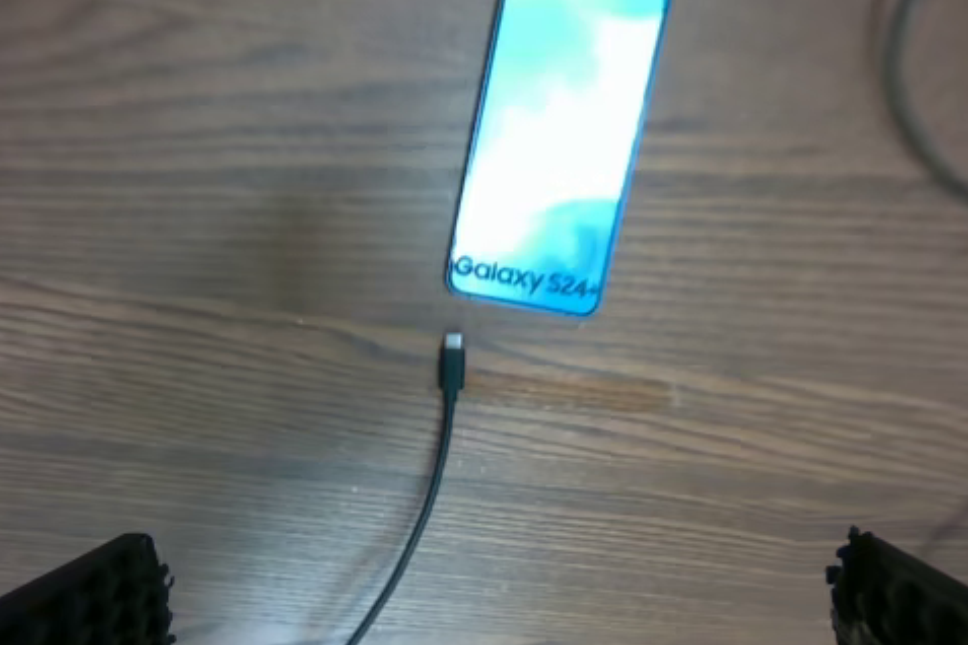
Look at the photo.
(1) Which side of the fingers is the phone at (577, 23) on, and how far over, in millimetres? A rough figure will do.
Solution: right 42
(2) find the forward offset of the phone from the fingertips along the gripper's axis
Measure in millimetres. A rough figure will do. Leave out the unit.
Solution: 253
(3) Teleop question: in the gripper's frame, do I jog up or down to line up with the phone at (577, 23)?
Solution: up
